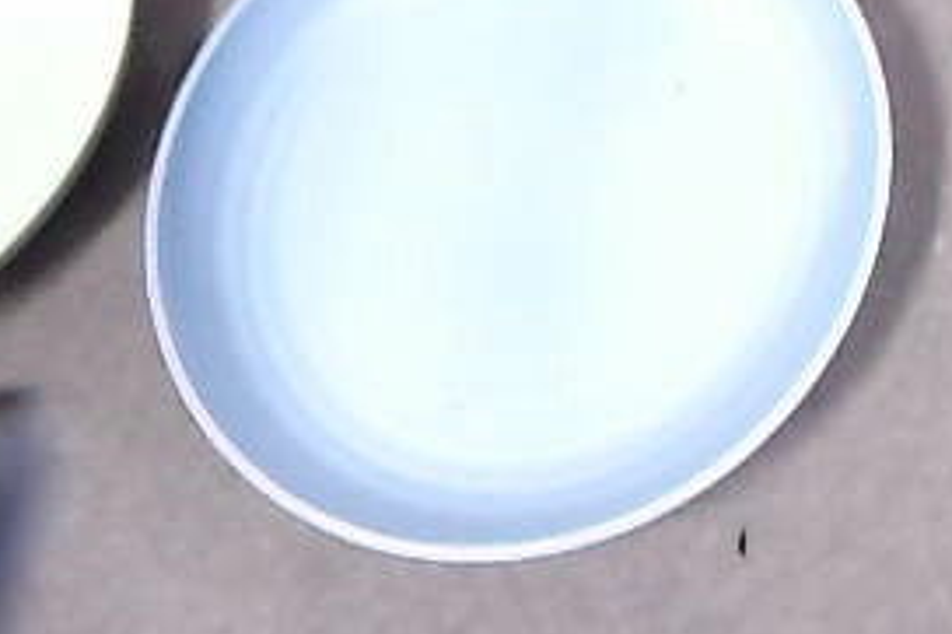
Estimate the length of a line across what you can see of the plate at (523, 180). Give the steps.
Actual size ≈ 19.9 cm
Edges: (148, 199), (887, 199)
Apparent size = 887 - 148 = 739 px
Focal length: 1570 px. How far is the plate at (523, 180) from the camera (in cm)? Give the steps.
Distance = focal length * actual size / apparent size = 1570 * 19.9 / 739 = 42.3 cm
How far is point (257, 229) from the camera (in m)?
0.450
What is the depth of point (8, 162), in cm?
48.1
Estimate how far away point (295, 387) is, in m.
0.426
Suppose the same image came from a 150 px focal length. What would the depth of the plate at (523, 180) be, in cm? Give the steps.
Distance = focal length * actual size / apparent size = 150 * 19.9 / 739 = 4.0 cm
